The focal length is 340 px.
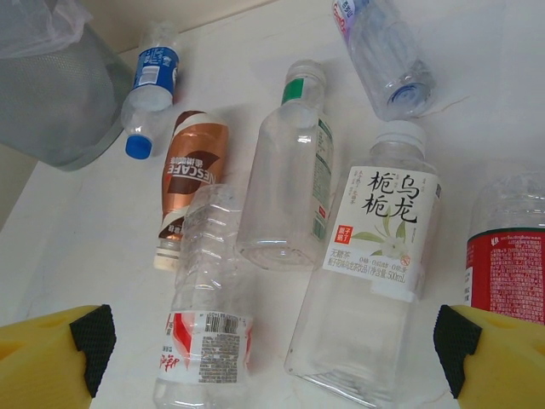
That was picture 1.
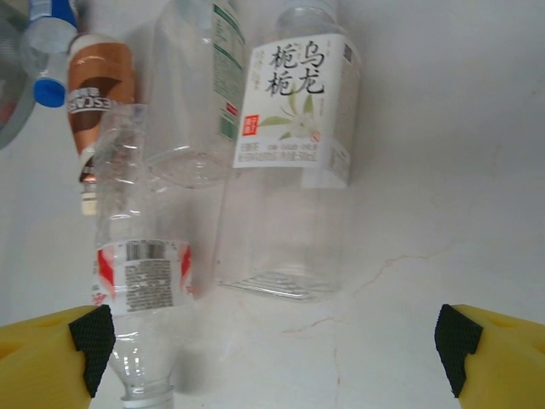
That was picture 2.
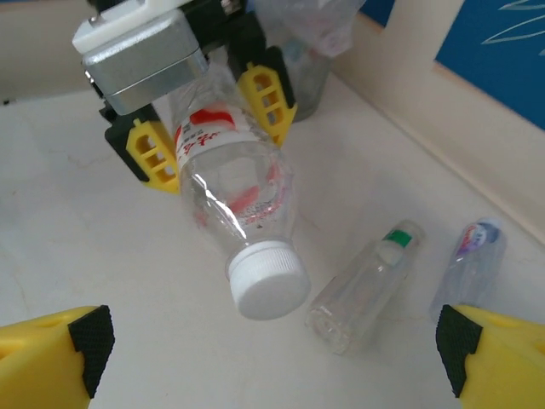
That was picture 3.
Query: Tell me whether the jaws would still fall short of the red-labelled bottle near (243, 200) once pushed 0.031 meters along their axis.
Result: yep
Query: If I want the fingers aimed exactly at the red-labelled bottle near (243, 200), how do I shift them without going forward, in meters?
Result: left: 0.014 meters, up: 0.008 meters
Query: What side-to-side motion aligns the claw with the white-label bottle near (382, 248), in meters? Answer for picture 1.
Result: right: 0.068 meters
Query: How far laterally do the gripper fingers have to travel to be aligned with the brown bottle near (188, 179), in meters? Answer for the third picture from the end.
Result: left: 0.085 meters
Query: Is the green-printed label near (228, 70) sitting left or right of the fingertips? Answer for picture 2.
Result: left
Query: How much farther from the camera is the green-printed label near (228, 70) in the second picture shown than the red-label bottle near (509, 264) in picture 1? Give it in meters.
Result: 0.060 meters
